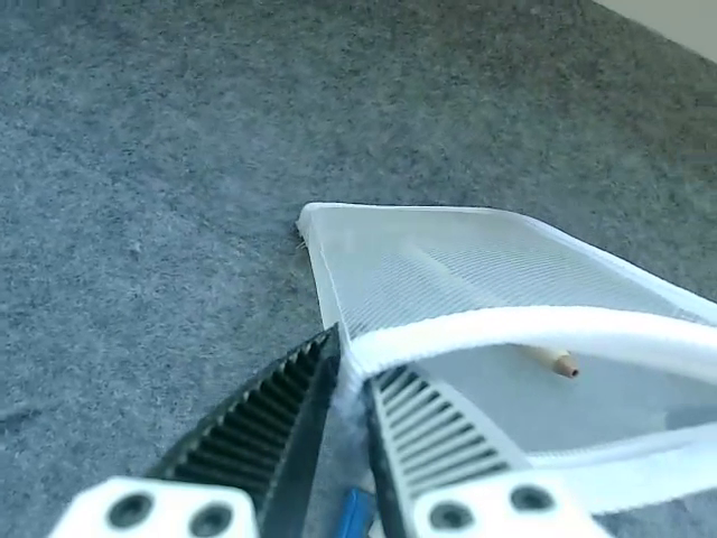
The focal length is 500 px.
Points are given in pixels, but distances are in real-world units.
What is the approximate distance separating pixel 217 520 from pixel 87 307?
0.255 m

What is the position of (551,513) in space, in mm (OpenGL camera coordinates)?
(26, -34, -69)

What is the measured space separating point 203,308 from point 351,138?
0.146 metres

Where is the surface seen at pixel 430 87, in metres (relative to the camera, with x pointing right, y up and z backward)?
(0.051, 0.127, -0.358)

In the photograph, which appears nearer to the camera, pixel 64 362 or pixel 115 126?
pixel 64 362

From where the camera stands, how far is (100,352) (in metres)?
0.280

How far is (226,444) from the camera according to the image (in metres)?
0.087

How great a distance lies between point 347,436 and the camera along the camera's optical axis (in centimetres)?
11.0

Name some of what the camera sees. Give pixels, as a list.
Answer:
- gaping mesh pouch [482,269]

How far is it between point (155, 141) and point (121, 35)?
0.287ft

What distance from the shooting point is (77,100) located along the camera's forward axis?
32.8cm

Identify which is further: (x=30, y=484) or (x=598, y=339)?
(x=30, y=484)

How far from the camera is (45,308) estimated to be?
0.285 m

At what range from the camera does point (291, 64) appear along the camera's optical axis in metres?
0.350

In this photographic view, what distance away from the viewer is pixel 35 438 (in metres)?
0.263

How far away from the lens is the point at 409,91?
13.96 inches

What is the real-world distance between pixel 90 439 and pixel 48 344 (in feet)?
0.190
